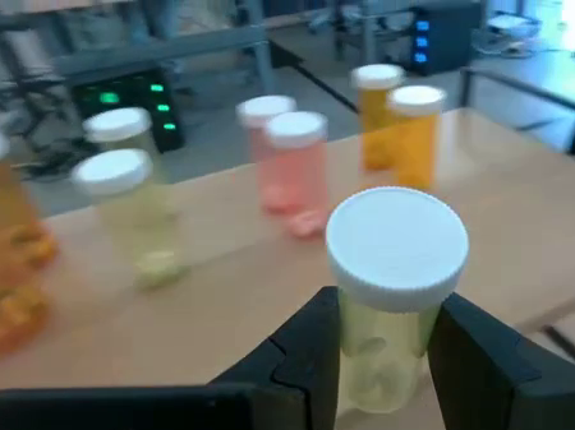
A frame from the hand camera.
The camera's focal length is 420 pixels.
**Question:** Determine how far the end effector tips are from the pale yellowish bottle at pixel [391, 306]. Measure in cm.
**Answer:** 3.4 cm.

